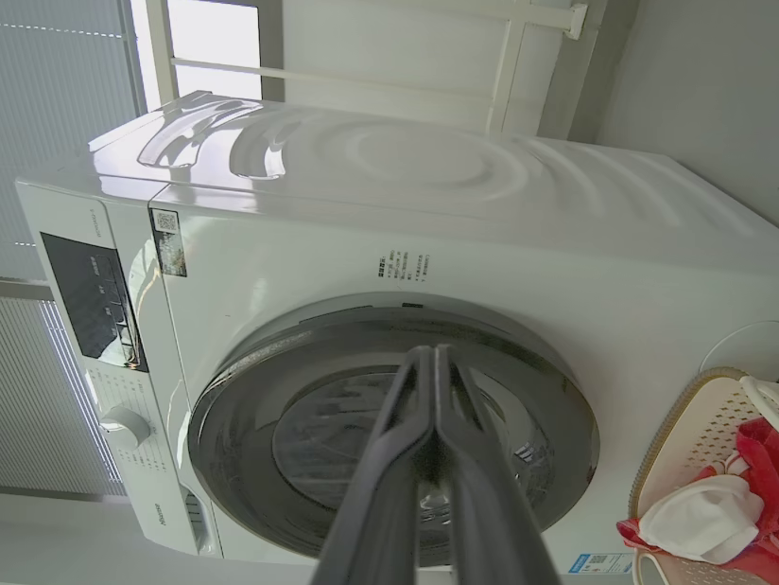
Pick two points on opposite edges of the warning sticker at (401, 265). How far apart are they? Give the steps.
True size ≈ 4.7 cm
Opposite edges: (378, 264), (428, 267)
Size in the image = sqrt((428 - 378)^2 + (267 - 264)^2) = 50 px
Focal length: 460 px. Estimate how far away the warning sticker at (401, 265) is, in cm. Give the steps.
Distance = focal length * true size / size in the image = 460 * 4.7 / 50 = 43.2 cm
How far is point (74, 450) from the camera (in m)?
2.148
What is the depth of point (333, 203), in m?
0.448
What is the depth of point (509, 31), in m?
1.066
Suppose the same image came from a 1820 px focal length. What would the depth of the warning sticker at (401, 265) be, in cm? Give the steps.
Distance = focal length * true size / size in the image = 1820 * 4.7 / 50 = 171.1 cm
